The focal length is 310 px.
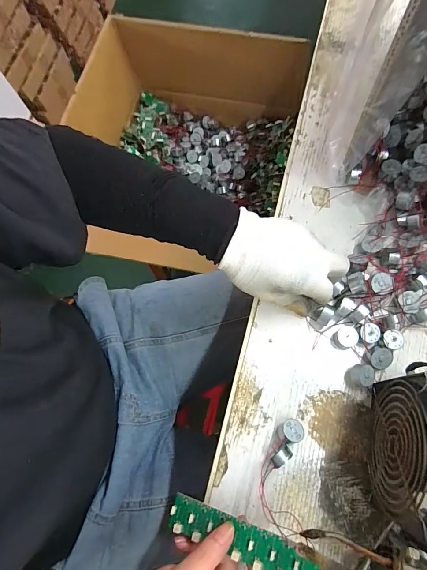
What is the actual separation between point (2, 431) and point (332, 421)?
1.023 feet

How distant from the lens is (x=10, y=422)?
27.3 cm

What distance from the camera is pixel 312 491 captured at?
0.28 metres

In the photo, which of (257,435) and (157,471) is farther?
(157,471)

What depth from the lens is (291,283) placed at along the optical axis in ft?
0.95

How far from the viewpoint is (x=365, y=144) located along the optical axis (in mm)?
344

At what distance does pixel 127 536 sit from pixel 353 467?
0.31 meters

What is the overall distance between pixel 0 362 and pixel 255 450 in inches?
9.82

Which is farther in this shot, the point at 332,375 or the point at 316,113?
the point at 316,113

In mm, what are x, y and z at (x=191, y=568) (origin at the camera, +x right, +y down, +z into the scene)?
(-16, 226, 212)

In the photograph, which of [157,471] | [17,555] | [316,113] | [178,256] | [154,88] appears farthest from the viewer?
[154,88]

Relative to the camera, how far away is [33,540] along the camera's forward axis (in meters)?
0.29

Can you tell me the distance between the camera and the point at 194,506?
0.851ft

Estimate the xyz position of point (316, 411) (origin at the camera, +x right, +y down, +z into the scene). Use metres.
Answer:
(0.115, 0.142, 0.308)

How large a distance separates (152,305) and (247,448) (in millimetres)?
249

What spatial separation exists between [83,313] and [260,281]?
11.81 inches

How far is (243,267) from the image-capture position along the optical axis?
29.8cm

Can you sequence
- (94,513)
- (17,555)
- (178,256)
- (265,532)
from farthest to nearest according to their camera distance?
(178,256)
(94,513)
(17,555)
(265,532)

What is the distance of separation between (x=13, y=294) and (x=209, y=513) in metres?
0.27

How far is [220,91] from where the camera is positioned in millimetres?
688

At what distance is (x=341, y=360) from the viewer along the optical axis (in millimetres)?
326

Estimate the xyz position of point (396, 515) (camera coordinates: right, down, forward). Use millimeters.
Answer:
(150, 188, 208)

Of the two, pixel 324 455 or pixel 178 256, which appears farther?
pixel 178 256
